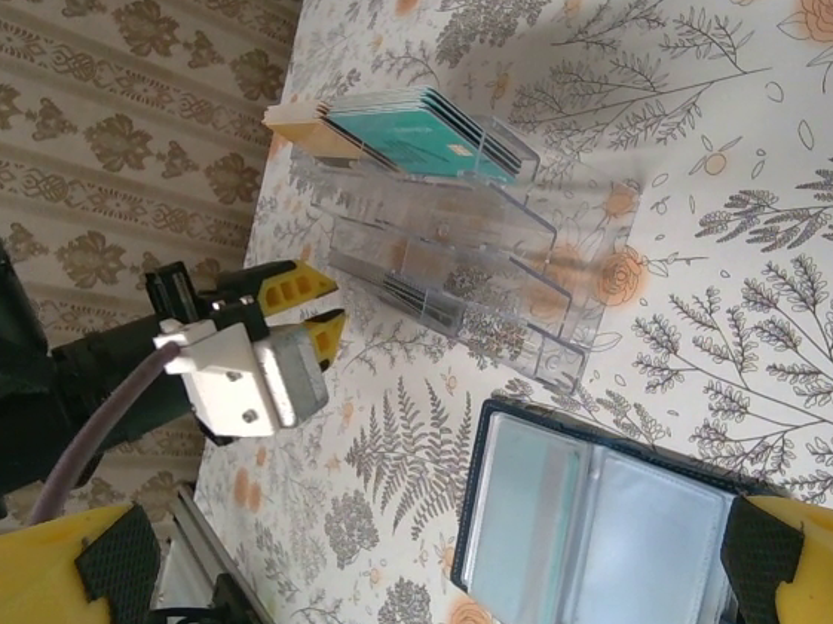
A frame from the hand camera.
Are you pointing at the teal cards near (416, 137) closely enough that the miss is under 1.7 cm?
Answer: nope
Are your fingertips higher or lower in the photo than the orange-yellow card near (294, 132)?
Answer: lower
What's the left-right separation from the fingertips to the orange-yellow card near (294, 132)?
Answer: left 7.9 cm
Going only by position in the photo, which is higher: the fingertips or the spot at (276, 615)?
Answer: the fingertips
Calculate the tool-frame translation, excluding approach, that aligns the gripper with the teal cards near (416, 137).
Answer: left 0.8 cm and up 3.3 cm
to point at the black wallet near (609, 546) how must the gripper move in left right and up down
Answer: right 7.3 cm and down 12.1 cm
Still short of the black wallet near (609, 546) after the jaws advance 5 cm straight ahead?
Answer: yep
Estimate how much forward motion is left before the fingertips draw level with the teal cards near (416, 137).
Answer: 18.3 cm
